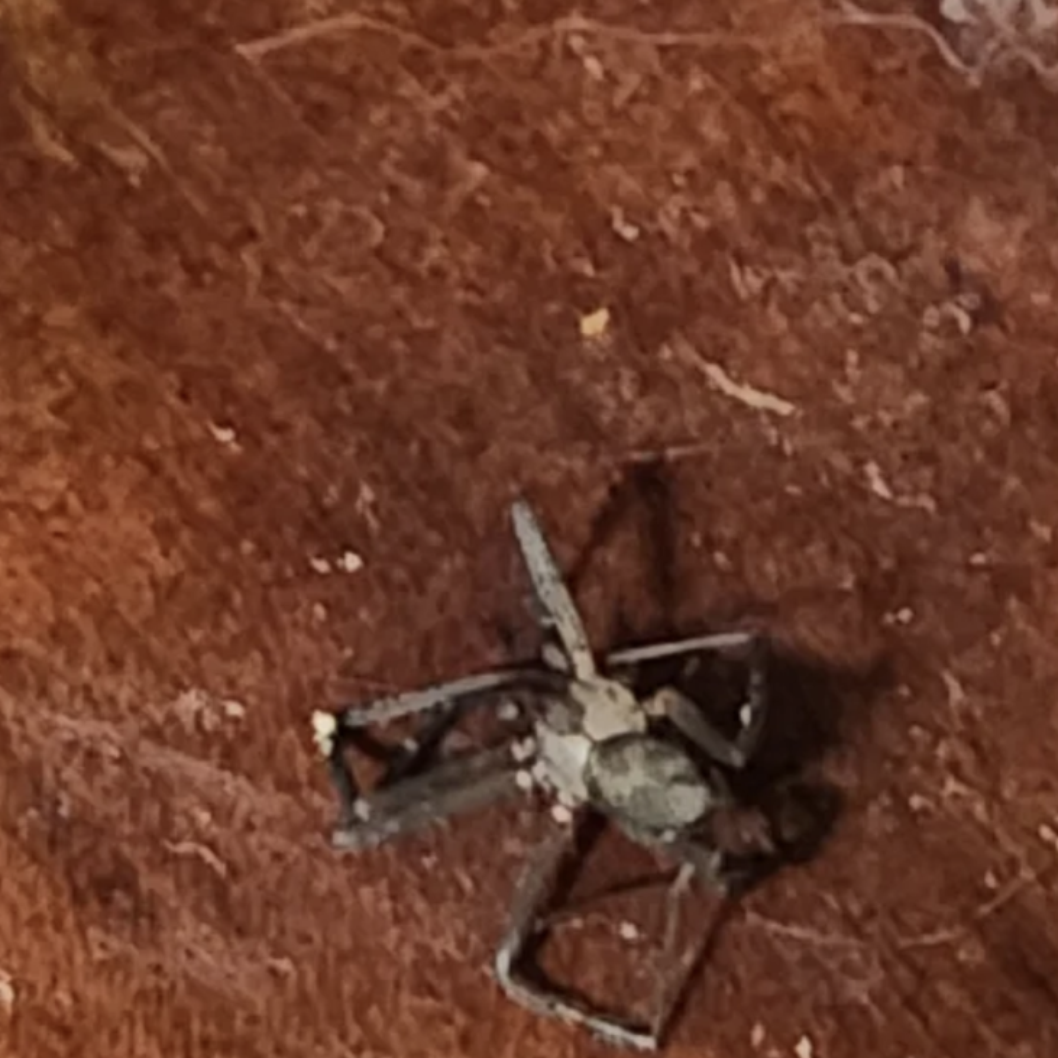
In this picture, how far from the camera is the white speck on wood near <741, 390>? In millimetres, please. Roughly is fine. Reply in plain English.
Relative to the camera, the white speck on wood near <741, 390> sits at a depth of 213 mm.
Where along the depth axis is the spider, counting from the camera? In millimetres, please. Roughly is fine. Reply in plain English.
In camera coordinates, the spider has a depth of 208 mm.
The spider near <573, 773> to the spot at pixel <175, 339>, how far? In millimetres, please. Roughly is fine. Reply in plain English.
Measured in 3D, the distance from the spider near <573, 773> to the spot at pixel <175, 339> is 27 mm.
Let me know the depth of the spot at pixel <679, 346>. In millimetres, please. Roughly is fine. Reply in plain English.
The estimated depth of the spot at pixel <679, 346> from the camera is 213 mm.
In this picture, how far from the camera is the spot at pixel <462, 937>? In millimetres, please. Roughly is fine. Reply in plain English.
The distance from the camera to the spot at pixel <462, 937> is 211 mm.
